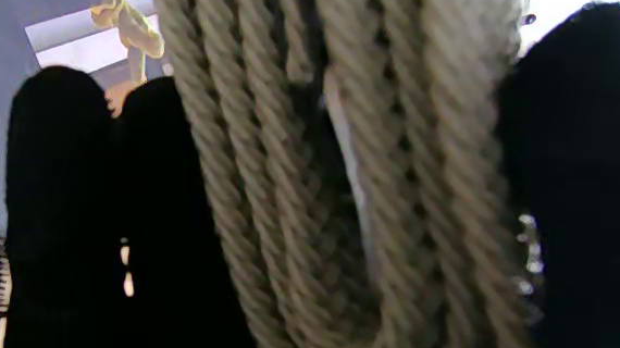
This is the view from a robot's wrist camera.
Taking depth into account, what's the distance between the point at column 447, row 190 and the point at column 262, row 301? 3 cm
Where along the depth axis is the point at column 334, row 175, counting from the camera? 8 cm
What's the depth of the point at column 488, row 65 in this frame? 8 cm
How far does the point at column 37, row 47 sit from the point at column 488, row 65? 41 cm
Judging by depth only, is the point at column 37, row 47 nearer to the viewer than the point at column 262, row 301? No
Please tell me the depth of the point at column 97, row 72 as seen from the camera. 46 cm
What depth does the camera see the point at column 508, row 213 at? 8 cm
